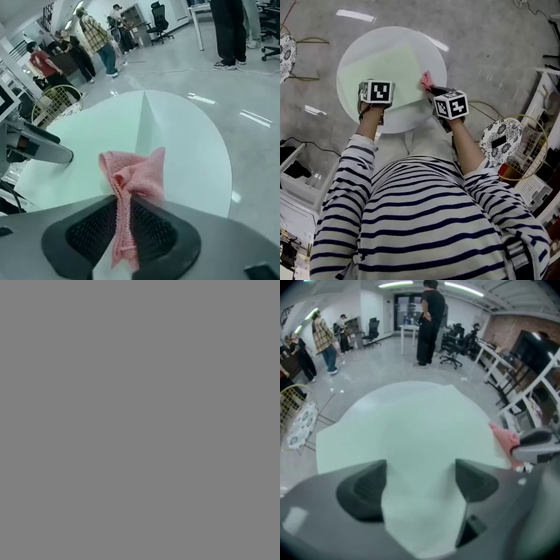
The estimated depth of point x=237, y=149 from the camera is 0.74 m.
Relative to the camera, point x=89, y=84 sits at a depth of 2.84 m.
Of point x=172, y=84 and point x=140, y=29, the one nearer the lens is point x=172, y=84.
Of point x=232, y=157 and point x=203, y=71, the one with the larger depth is point x=203, y=71.
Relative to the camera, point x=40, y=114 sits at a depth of 2.31 m.
